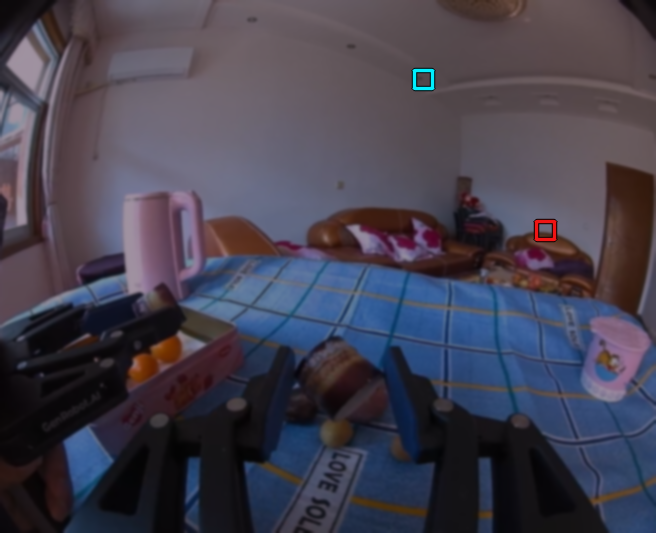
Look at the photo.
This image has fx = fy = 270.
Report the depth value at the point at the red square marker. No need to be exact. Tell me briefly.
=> The point at the red square marker sits about 9 ft away.
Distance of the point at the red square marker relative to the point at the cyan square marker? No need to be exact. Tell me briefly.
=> About 9 ft, straight-line.
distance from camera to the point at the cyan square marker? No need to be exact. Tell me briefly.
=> The point at the cyan square marker sits about 10 ft away.
